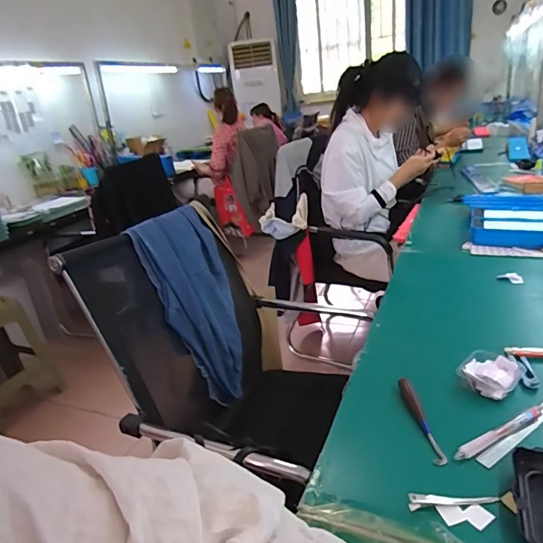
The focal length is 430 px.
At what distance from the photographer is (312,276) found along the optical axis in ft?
6.272

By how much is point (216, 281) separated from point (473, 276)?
558 millimetres

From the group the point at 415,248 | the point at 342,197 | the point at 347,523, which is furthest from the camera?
the point at 342,197

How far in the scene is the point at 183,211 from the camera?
3.318 feet

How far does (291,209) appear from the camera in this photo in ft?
5.764

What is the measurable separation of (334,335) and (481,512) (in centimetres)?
204.0

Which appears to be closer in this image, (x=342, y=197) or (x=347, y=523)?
(x=347, y=523)

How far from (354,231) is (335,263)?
177 millimetres

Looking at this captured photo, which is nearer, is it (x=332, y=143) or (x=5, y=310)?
(x=332, y=143)

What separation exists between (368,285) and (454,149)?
3.987ft

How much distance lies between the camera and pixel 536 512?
1.314 ft

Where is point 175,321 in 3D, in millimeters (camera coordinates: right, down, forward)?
(-196, 102, 871)

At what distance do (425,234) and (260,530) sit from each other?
109.1 centimetres

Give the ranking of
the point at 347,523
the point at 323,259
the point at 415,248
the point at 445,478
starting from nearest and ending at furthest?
1. the point at 347,523
2. the point at 445,478
3. the point at 415,248
4. the point at 323,259

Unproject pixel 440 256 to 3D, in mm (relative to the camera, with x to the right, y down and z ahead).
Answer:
(406, -36, 1026)

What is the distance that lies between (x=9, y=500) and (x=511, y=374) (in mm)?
580

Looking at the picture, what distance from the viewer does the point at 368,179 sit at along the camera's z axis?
168.9cm

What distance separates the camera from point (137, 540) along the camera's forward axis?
0.207 metres

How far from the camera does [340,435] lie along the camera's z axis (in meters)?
0.528

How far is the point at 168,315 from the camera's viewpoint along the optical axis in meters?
0.862

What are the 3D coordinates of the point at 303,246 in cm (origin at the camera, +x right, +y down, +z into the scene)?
(13.4, -10.5, 180.6)

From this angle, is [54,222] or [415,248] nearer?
[415,248]

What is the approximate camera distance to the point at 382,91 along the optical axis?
1761mm
